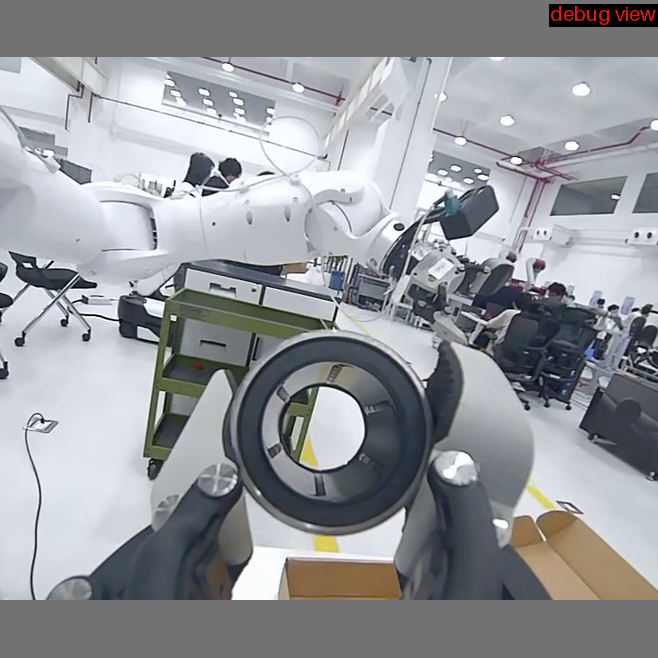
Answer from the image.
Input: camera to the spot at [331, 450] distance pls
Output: Roughly 2.17 meters
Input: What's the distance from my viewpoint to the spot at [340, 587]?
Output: Roughly 0.57 meters
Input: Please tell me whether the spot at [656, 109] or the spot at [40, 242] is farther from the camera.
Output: The spot at [656, 109]
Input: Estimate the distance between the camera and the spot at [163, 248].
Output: Roughly 0.54 meters
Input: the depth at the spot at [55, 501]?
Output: Roughly 1.37 meters
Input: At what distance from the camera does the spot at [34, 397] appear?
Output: Roughly 2.01 meters
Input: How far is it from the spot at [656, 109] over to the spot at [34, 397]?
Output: Roughly 6.83 meters
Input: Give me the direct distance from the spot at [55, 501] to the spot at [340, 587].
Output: Roughly 1.31 meters
